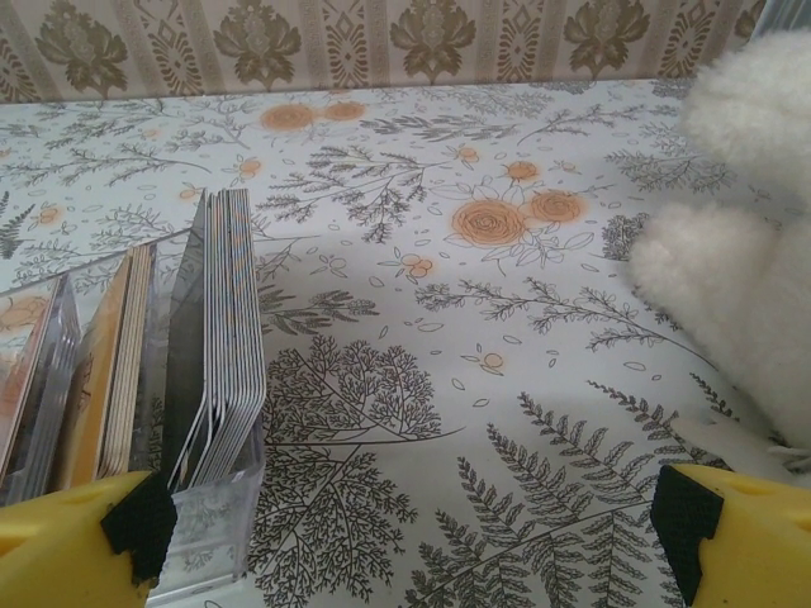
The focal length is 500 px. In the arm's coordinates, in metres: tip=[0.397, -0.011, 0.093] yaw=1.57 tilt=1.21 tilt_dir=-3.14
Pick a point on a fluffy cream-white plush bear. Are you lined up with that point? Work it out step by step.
Fluffy cream-white plush bear: pixel (730, 278)
Where the gripper would land if lowered vertically: (421, 600)
Gap right in the picture: about 0.119 m
Gap up in the picture: about 0.092 m
Picture right, in the arm's axes = (cos(yaw), sin(yaw)) = (cos(1.57), sin(1.57)) = (0.001, 1.000)
Picture up, in the arm's axes = (-sin(yaw), cos(yaw)) = (-1.000, 0.001)
Move = gap right * picture right + gap up * picture up = 0.119 * (0.001, 1.000) + 0.092 * (-1.000, 0.001) = (-0.092, 0.119) m
Goal = tip + move = (0.397, -0.011) + (-0.092, 0.119) = (0.305, 0.108) m
Distance to move = sqrt((-0.092)^2 + 0.119^2) = 0.150 m
Lined up (within 0.02 m)? 0.150 >= 0.02, so no
